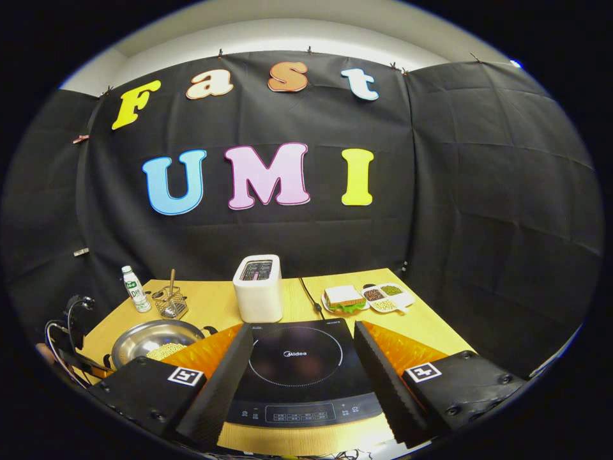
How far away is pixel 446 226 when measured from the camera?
2.774 ft

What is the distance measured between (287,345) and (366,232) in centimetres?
79.1

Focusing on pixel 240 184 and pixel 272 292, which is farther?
pixel 240 184

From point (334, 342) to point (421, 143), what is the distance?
1.138 meters

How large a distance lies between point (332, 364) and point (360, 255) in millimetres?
787

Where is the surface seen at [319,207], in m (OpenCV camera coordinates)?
(0.062, -0.121, 0.970)

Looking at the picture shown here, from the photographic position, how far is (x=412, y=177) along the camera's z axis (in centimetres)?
101.7

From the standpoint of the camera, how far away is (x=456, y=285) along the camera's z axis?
0.775 metres

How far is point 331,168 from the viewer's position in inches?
37.07

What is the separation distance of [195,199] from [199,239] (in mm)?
218

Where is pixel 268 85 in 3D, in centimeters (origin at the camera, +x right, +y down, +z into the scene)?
(-18.7, -84.0, 79.2)

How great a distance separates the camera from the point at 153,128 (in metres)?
0.678

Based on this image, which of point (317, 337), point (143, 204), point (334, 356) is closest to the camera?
point (334, 356)

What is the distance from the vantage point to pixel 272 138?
2.808 ft

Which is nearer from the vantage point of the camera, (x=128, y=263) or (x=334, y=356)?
(x=334, y=356)

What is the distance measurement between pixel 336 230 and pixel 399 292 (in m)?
0.477

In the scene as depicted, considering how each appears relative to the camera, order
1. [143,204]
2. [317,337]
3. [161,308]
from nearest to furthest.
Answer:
[317,337]
[161,308]
[143,204]

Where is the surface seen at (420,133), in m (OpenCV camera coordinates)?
(0.641, -0.617, 0.901)

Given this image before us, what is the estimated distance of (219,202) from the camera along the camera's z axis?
0.861m

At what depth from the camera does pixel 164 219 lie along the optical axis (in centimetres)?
80.6

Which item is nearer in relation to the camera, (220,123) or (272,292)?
(272,292)

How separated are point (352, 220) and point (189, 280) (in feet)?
2.964

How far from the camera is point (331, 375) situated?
29.4 centimetres
